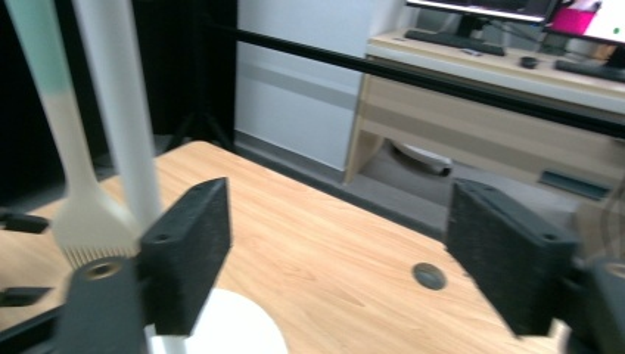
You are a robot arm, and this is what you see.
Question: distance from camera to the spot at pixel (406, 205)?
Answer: 168.0 centimeters

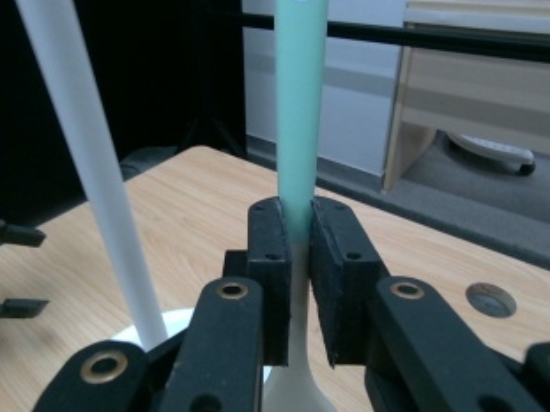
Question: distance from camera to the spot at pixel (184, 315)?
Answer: 40.3 centimeters

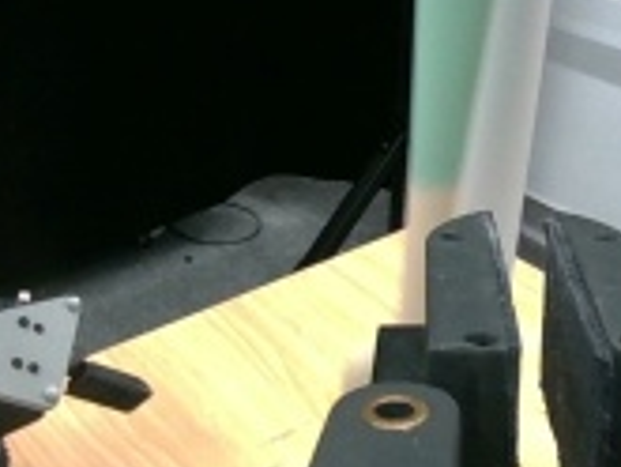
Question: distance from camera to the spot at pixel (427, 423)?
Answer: 6.7 centimeters

